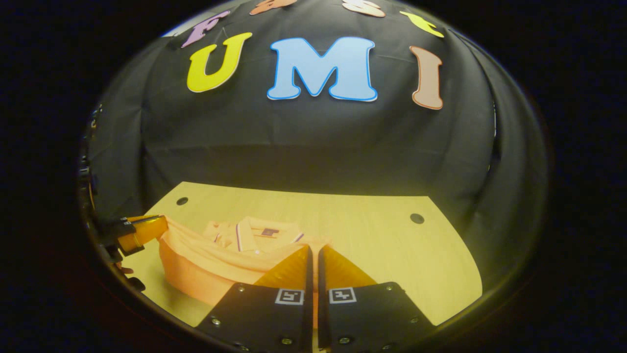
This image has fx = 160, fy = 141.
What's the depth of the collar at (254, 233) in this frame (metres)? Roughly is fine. 0.35
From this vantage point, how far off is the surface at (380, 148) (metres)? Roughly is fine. 0.48
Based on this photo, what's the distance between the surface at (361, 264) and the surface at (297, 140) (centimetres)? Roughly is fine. 44
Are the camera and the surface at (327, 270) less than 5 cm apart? no
